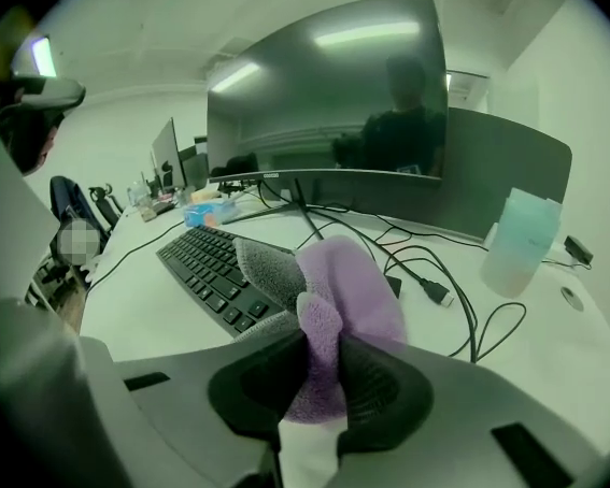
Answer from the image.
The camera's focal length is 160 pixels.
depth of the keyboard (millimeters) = 205
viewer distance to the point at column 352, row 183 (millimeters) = 378
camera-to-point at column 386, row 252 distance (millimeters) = 255
